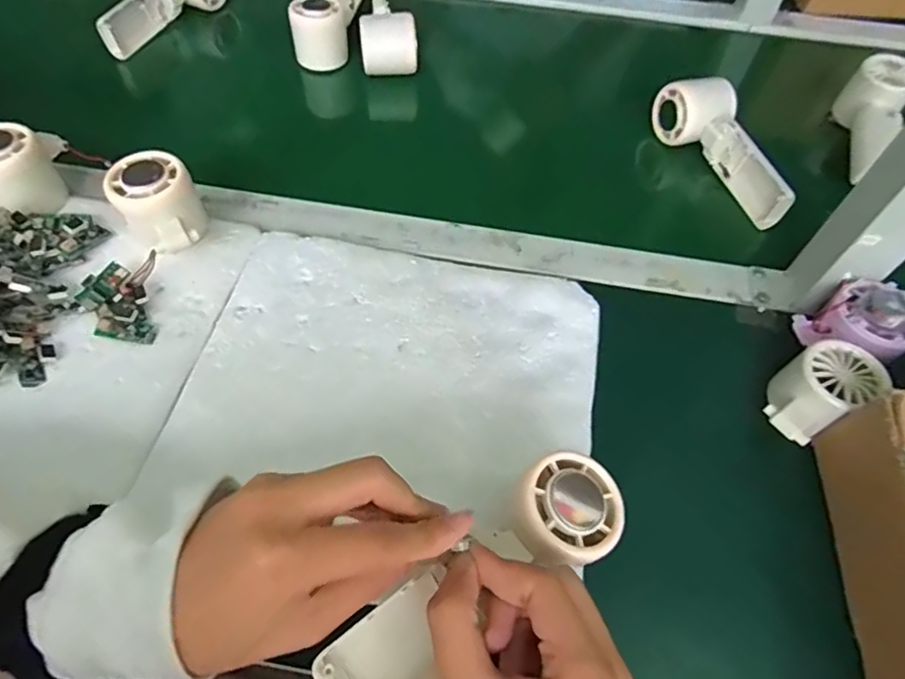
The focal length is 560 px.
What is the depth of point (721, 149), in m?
0.488
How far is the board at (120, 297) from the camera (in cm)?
39.4
